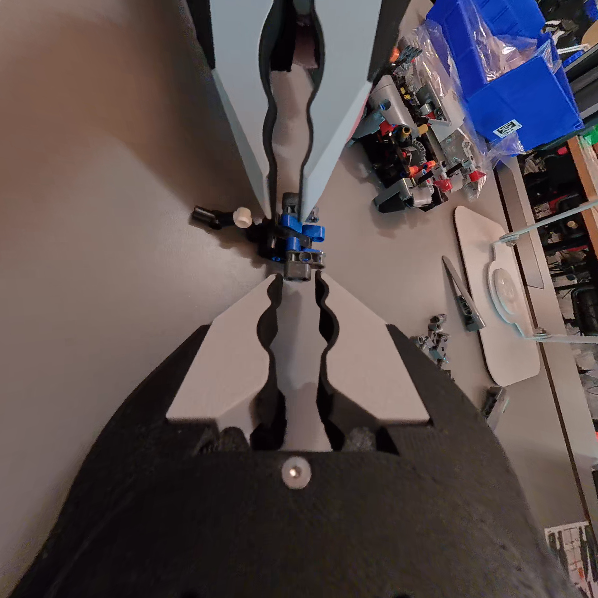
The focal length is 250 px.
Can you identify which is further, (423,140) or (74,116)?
(423,140)

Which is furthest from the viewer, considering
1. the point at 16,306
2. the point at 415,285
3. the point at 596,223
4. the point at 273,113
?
the point at 596,223

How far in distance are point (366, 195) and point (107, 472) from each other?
241 millimetres

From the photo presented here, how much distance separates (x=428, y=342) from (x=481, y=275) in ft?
0.564

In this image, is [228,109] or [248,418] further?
[228,109]

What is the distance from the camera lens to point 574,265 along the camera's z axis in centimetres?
291.8

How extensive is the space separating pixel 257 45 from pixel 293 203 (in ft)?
0.218

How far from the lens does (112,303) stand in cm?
10.9

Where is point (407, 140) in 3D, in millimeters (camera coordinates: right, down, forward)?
(104, -153, 241)

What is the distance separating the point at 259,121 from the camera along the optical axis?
0.111 m

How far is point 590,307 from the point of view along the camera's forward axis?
7.584 feet

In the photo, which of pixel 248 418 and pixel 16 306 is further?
pixel 16 306

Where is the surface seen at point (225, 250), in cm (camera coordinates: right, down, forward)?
(-4.2, -2.8, 14.3)

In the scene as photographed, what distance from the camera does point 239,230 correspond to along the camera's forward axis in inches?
5.90

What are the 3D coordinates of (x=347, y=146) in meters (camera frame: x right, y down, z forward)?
(0.044, -0.137, 0.226)

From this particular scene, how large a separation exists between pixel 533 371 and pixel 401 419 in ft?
1.340

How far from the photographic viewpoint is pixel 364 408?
65 mm

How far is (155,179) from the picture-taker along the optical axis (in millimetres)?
130

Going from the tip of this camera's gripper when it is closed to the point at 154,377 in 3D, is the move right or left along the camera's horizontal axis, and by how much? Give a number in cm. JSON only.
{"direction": "left", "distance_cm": 4.3}

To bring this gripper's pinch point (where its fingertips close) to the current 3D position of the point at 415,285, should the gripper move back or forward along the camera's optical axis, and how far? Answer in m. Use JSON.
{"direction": "forward", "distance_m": 0.086}

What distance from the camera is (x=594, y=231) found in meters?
1.211

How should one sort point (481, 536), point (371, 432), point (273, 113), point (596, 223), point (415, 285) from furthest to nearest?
1. point (596, 223)
2. point (415, 285)
3. point (273, 113)
4. point (371, 432)
5. point (481, 536)

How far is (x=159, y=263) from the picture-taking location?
0.403 feet

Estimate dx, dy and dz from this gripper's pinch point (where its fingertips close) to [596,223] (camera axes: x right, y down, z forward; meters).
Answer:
(1.432, -0.347, 1.054)

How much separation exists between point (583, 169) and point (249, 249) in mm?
1900

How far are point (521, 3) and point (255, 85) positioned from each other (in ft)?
2.174

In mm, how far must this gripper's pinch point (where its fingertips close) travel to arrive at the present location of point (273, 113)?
81
